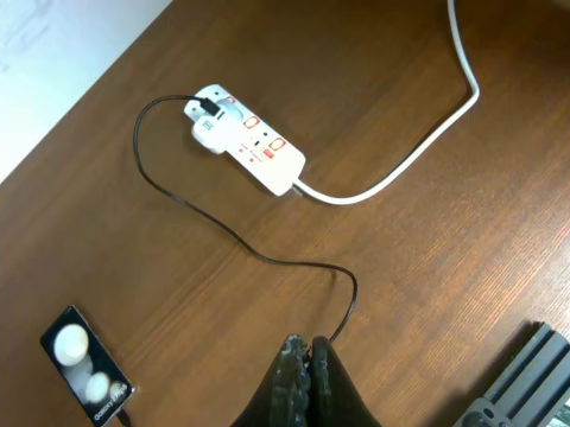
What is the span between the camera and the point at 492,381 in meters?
0.402

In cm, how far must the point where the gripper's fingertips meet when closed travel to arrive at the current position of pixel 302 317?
39.6

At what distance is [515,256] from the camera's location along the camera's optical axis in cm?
42.5

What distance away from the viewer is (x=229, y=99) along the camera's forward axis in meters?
0.572

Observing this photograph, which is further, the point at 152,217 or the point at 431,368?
the point at 152,217

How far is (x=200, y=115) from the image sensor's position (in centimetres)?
57.1

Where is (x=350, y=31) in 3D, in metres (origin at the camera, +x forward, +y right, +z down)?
(0.566, 0.099, -0.272)

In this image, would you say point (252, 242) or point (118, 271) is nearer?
point (252, 242)

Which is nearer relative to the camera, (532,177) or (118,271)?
(532,177)

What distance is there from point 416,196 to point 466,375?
213 mm

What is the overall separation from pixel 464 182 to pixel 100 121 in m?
0.576

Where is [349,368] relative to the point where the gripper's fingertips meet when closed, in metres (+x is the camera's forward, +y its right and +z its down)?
(0.353, 0.070, 0.147)

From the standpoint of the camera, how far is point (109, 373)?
53.0 cm

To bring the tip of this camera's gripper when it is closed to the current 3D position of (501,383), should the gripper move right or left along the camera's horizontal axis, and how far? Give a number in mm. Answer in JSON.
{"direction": "right", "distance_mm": 219}

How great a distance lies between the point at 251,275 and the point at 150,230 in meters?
0.174

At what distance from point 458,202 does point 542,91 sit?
0.179 meters

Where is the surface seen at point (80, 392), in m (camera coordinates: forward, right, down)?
(0.535, -0.275, 0.241)

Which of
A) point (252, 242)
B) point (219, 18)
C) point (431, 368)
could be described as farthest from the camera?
point (219, 18)

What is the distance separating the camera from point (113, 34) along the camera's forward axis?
0.655 m

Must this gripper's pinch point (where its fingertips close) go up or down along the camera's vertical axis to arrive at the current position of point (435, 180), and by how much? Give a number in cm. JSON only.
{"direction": "up", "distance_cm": 7.6}

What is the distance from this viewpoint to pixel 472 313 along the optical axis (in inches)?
16.69

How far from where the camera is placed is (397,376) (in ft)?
1.413

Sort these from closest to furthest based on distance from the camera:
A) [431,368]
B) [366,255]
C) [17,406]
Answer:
[431,368], [366,255], [17,406]

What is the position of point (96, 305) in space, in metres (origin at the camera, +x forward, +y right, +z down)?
(0.568, -0.268, 0.132)

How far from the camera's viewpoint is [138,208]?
0.591m

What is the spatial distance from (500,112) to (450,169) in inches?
3.88

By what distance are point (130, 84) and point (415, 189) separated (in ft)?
1.637
